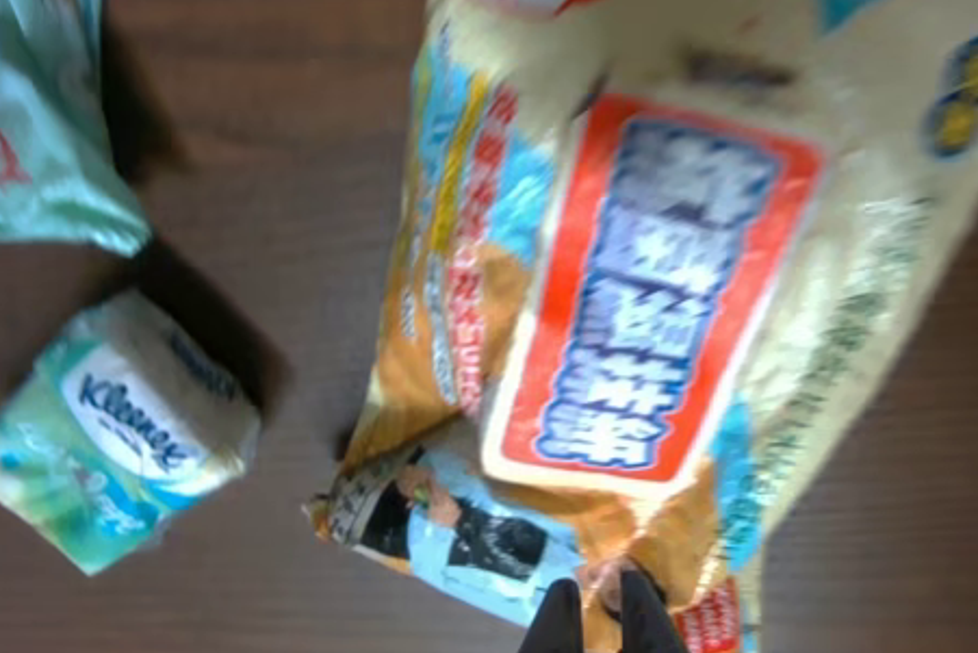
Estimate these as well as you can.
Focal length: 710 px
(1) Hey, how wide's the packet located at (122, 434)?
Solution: Roughly 2.0 in.
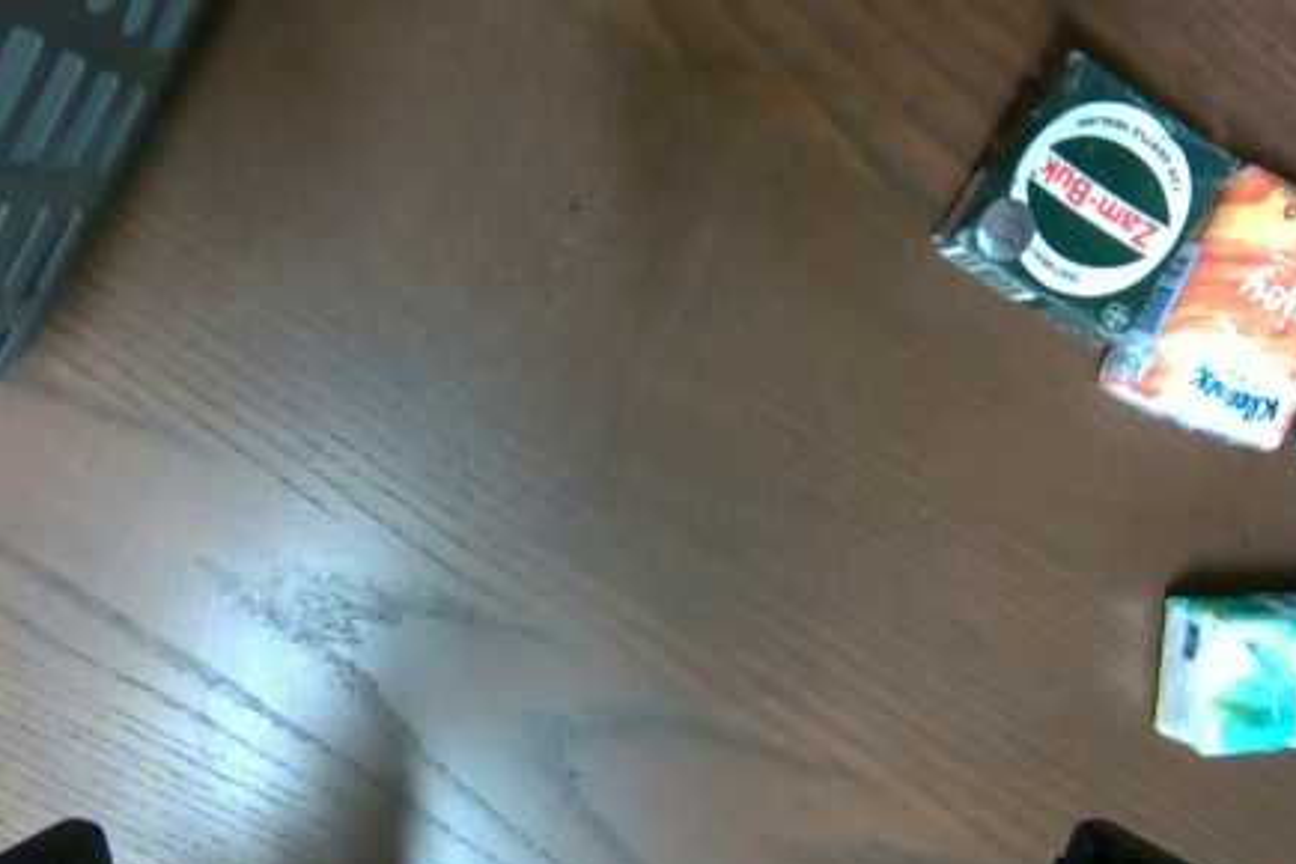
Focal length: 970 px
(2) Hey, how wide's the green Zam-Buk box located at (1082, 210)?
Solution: Roughly 2.6 in.
